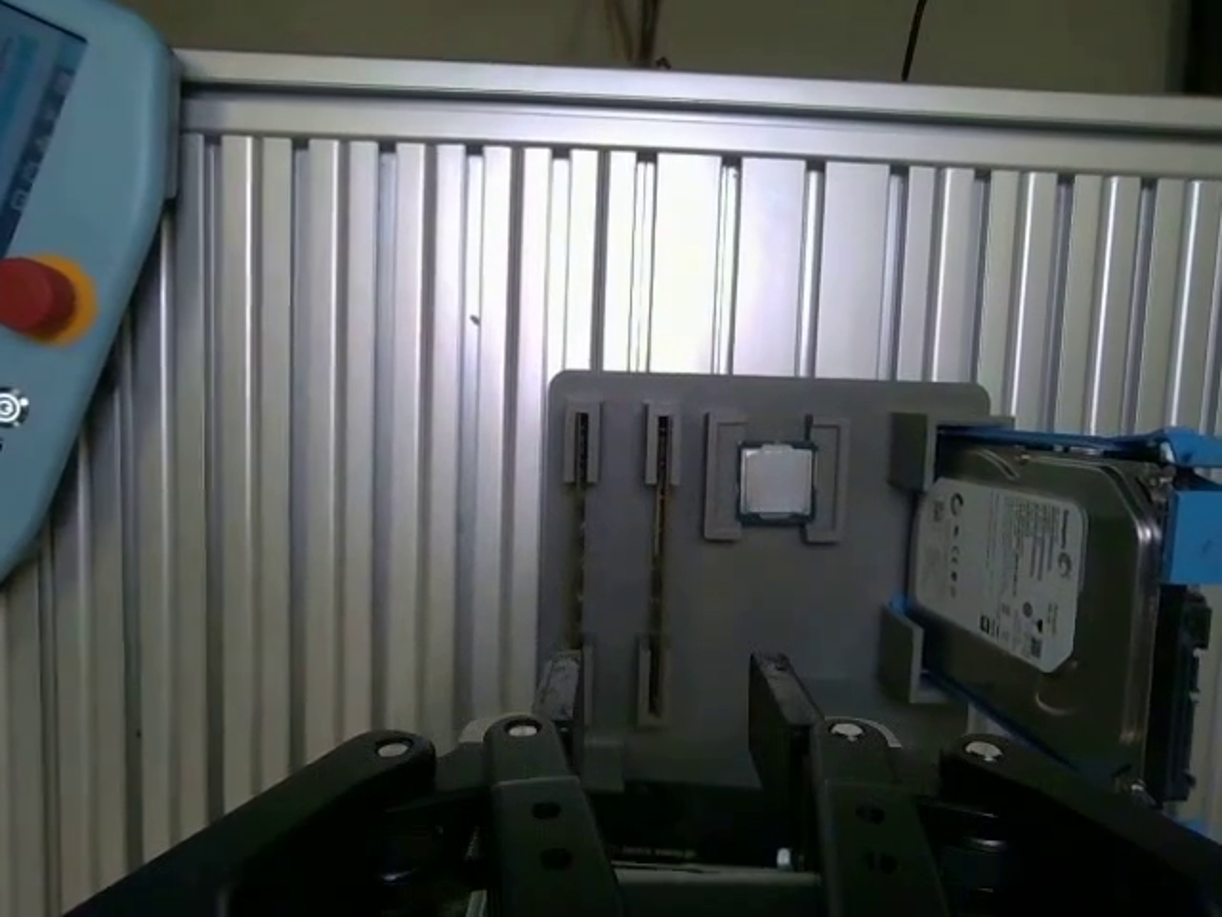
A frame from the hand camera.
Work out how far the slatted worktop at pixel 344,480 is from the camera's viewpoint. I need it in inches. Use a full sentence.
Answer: The slatted worktop at pixel 344,480 has a depth from the camera of 14.0 in.
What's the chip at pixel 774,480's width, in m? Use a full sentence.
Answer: The real width of the chip at pixel 774,480 is roughly 0.033 m.
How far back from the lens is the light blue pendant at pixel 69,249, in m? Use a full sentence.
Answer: Looking through the camera, the light blue pendant at pixel 69,249 is about 0.313 m away.
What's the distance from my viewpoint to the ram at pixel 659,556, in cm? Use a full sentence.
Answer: The ram at pixel 659,556 appears at a camera distance of 35.0 cm.
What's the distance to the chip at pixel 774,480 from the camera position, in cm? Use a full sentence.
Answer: Looking through the camera, the chip at pixel 774,480 is about 34.0 cm away.
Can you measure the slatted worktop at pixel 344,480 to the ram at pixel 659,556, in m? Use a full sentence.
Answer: The distance of the slatted worktop at pixel 344,480 from the ram at pixel 659,556 is about 0.153 m.
